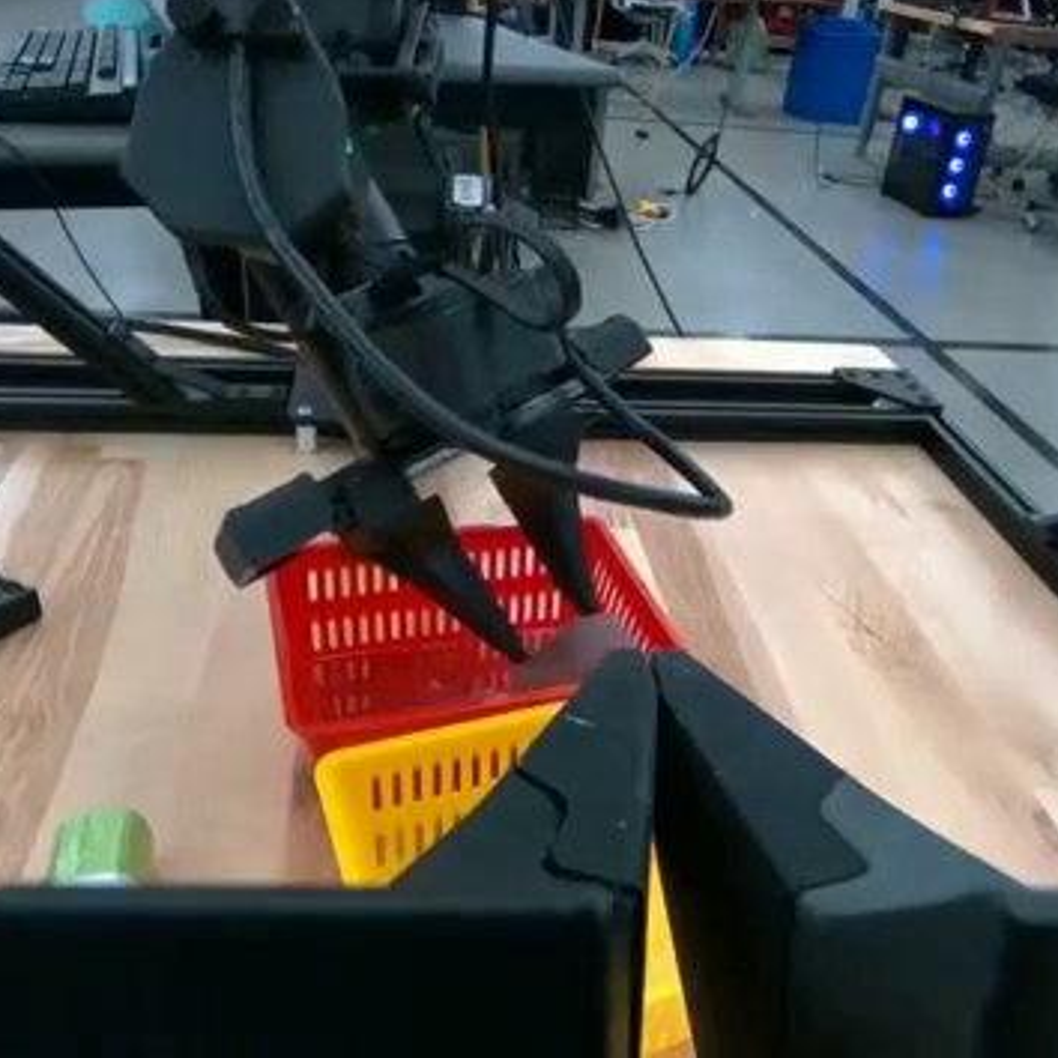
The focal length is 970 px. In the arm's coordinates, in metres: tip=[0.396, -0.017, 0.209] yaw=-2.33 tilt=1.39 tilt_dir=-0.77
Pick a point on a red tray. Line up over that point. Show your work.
Red tray: at (410, 623)
Where the gripper would land: below the picture
Error right in the picture ≈ -0.061 m
Error up in the picture ≈ 0.273 m
Picture right, in the arm's axes = (cos(yaw), sin(yaw)) = (cos(-2.33), sin(-2.33)) = (-0.688, -0.725)
Picture up, in the arm's axes = (-sin(yaw), cos(yaw)) = (0.725, -0.688)
Move = error right × picture right + error up × picture up = -0.061 × (-0.688, -0.725) + 0.273 × (0.725, -0.688) = (0.240, -0.144) m
New position = tip + move = (0.396, -0.017) + (0.240, -0.144) = (0.636, -0.161) m
Length of the move = √(0.240² + (-0.144)²) = 0.280 m
Lined up before the move (within 0.02 m)? 0.280 ≥ 0.02, so no
